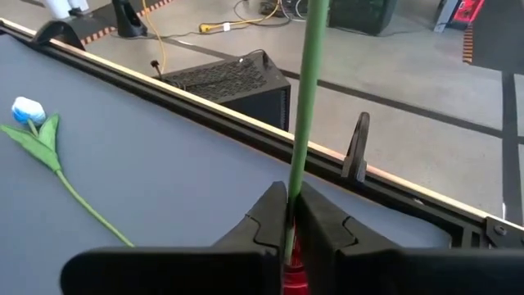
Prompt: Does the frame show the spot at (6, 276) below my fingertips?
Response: Yes.

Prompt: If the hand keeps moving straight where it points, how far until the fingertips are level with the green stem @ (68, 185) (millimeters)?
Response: Close to 162 millimeters.

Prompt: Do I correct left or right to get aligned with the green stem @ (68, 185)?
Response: Pretty sure it's left.

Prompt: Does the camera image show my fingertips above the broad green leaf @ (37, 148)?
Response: No.

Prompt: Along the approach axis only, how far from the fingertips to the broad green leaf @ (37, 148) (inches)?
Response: 7.8 inches along the approach axis.

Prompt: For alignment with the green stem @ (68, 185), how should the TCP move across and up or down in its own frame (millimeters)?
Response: The alignment correction needed for the green stem @ (68, 185) in the gripper's own frame is 231 millimeters left and 86 millimeters down.

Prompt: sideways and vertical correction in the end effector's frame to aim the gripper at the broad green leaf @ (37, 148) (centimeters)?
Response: The in-plane displacement from the gripper axis to the broad green leaf @ (37, 148) amounts to 28.6 centimeters left and 5.5 centimeters down.

